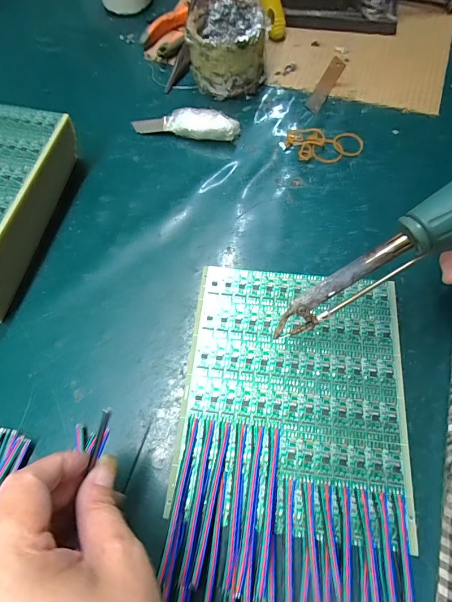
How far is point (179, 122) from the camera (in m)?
0.349
